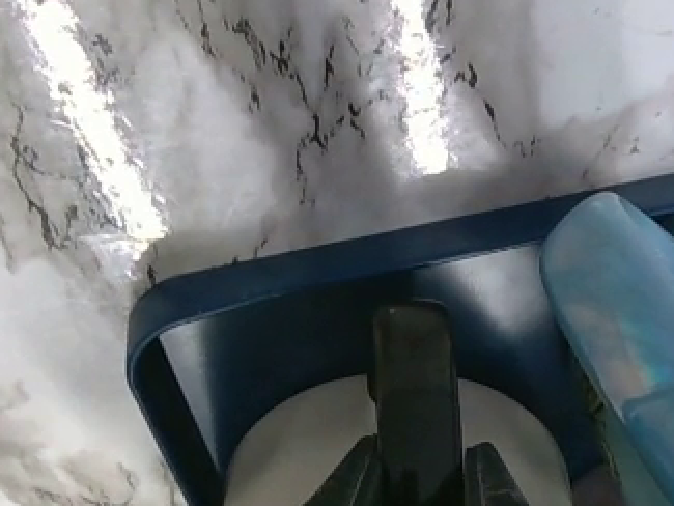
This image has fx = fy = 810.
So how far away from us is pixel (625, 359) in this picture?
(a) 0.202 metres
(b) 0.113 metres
(b)
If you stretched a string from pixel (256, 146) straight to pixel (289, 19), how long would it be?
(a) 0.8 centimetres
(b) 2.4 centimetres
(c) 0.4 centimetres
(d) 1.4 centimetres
(b)
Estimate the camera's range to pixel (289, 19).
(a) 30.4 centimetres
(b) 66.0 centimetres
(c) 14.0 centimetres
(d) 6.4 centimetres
(c)
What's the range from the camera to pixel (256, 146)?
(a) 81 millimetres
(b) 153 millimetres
(b)
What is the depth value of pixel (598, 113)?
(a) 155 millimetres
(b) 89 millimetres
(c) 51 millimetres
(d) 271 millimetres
(a)
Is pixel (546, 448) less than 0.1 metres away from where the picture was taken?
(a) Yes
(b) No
(b)
